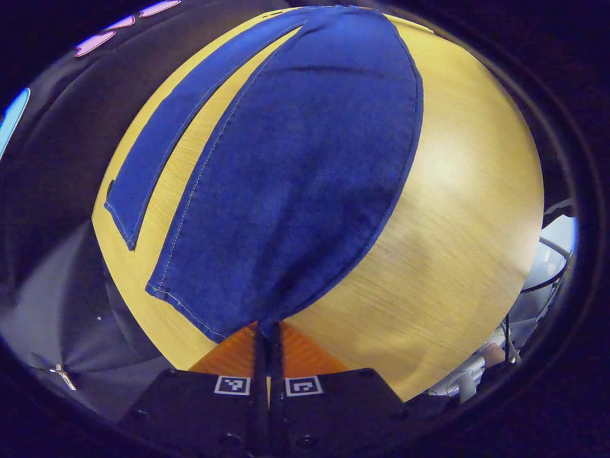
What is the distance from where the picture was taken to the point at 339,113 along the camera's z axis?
0.134 m

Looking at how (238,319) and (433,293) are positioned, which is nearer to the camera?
(433,293)

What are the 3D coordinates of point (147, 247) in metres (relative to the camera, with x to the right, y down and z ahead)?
(-0.203, 0.028, 0.206)

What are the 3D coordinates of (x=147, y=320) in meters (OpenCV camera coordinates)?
(-0.213, 0.147, 0.192)

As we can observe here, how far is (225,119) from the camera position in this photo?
17.3 centimetres

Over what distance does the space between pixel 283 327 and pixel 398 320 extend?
7.8 centimetres

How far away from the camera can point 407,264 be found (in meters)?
0.116

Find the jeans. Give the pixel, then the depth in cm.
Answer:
(298, 165), 14.2 cm

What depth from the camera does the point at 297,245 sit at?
13.6 cm

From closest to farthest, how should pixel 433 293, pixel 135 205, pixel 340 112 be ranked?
pixel 433 293, pixel 340 112, pixel 135 205

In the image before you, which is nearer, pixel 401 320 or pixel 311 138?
pixel 401 320

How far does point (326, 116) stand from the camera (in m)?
0.138

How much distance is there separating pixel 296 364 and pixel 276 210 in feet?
0.366

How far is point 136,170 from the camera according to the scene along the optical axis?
253mm

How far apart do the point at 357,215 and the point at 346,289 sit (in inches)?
2.10

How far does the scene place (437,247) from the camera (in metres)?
0.110

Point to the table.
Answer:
(456, 210)

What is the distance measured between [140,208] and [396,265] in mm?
323

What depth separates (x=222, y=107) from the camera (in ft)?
0.640
